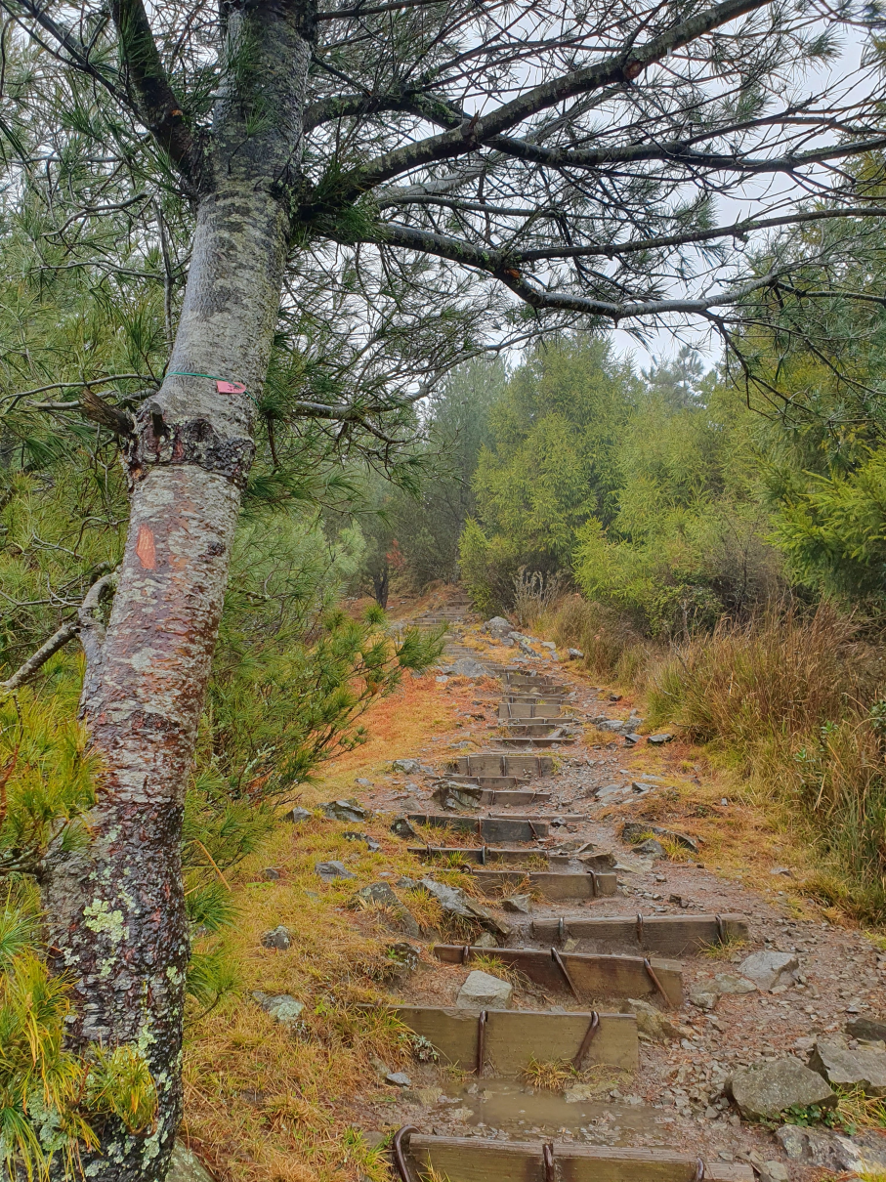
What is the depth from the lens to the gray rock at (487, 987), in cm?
252.7
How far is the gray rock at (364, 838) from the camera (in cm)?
399.0
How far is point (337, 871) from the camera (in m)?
3.408
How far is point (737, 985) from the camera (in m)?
2.753
